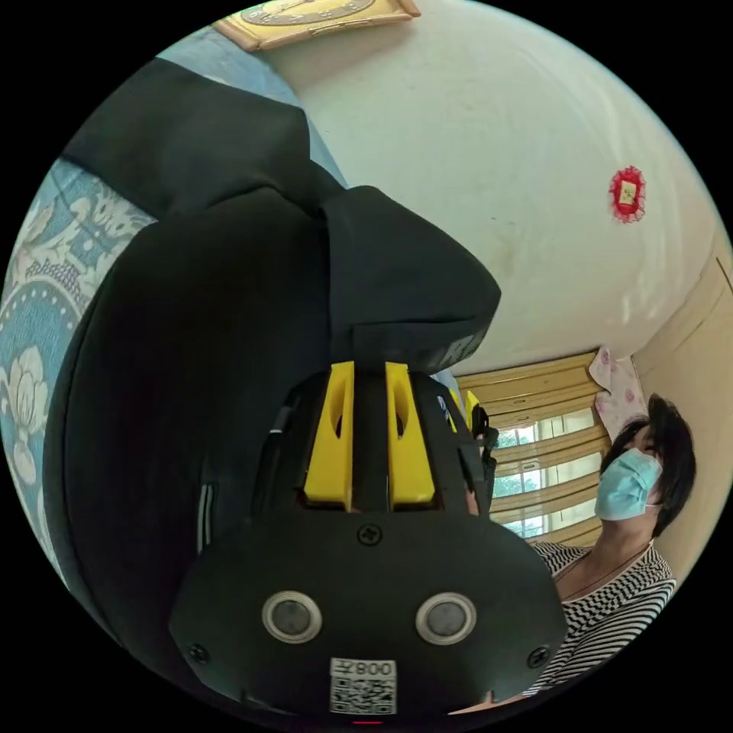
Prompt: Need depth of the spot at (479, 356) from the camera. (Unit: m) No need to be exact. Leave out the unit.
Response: 1.23

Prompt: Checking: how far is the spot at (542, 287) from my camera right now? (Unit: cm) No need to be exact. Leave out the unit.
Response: 66

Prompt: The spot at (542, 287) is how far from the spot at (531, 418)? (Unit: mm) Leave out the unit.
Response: 870

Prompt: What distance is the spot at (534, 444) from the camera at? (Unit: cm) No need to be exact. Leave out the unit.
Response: 110

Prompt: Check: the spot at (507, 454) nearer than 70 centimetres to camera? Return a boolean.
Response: False

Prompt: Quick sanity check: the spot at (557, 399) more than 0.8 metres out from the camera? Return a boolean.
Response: True

